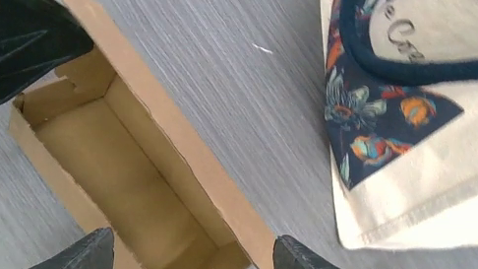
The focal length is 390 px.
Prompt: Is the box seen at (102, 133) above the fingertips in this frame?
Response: yes

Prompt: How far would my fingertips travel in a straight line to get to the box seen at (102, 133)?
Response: 20.8 cm

